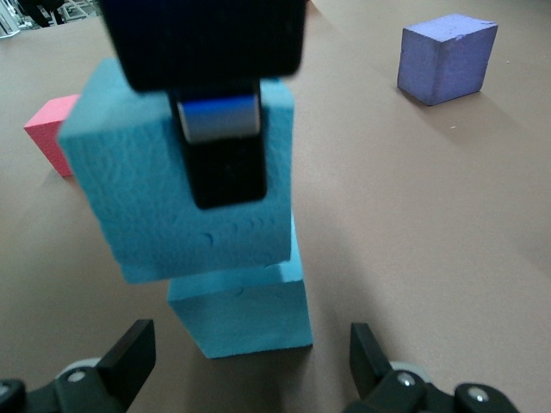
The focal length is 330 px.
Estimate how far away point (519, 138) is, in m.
0.276
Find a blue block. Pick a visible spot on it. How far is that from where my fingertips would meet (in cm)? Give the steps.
Where the fingertips would meet: pixel (255, 329), depth: about 16.4 cm
Blue block: pixel (446, 51), depth: about 29.7 cm
Ahead = object depth - fingertip depth = 29.7 - 16.4 = 13.3 cm
Right of the fingertips: about 16.3 cm
Down from the fingertips: about -20.1 cm
Total distance = sqrt(ahead^2 + right^2 + down^2) = sqrt(13.3^2 + 16.3^2 + (-20.1)^2) = 29.1 cm
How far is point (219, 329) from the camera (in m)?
0.160
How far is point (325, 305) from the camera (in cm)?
19.4
